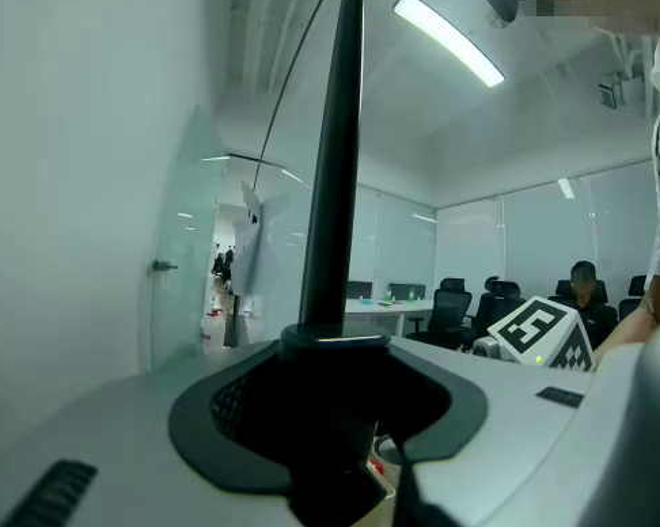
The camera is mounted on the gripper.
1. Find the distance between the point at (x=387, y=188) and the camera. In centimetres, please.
It's about 291.9 cm away.
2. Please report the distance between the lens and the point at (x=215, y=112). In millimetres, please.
Depth: 1811 mm.
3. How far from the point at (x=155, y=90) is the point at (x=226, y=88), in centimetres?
That's roughly 177.3 cm.
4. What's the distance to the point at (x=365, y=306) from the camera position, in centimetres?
I'd say 243.3 cm.
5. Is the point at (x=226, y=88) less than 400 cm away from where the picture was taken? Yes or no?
Yes
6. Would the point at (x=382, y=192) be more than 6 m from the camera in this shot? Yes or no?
No
